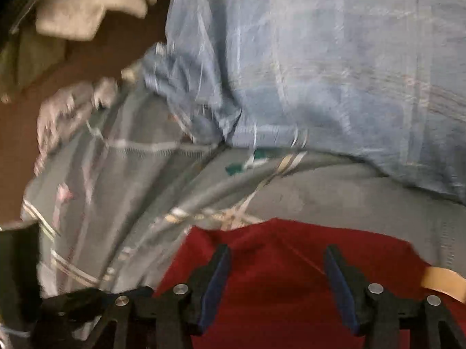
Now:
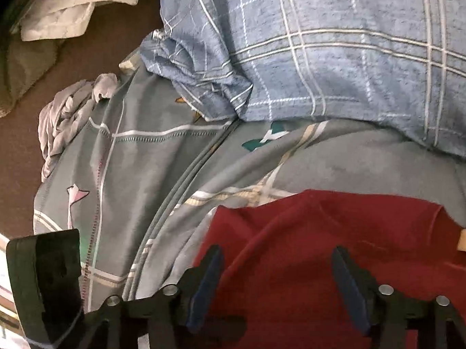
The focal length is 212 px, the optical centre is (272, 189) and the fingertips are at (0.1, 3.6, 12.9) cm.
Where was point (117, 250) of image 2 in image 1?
[97, 253]
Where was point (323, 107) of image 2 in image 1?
[304, 138]
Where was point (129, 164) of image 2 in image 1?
[118, 173]
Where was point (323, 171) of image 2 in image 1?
[295, 201]
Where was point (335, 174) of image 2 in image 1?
[306, 206]
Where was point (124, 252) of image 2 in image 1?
[103, 256]
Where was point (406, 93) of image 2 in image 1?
[384, 128]
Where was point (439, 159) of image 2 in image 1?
[413, 196]
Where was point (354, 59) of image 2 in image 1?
[336, 93]
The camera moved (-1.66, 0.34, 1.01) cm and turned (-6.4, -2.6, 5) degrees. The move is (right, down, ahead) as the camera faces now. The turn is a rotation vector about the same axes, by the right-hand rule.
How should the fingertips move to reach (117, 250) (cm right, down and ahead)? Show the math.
Same point in image 1: (97, 253)
Lens distortion: too large to triangulate
Depth by eye ≈ 20.3 cm
Right of the camera ≈ -19.4 cm
Down from the camera ≈ 7.7 cm
Offset = (right, down, depth) - fingertips = (-19.4, 7.7, 20.3) - (0.1, 3.6, 12.9) = (-19.5, 4.1, 7.4) cm
Between the fingers? no
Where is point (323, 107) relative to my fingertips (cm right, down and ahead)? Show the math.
Same point in image 1: (304, 138)
Lens distortion: too large to triangulate
Depth by eye ≈ 22.9 cm
Right of the camera ≈ 5.9 cm
Down from the camera ≈ -9.5 cm
Offset = (right, down, depth) - fingertips = (5.9, -9.5, 22.9) - (0.1, 3.6, 12.9) = (5.8, -13.1, 10.0) cm
Between the fingers? no
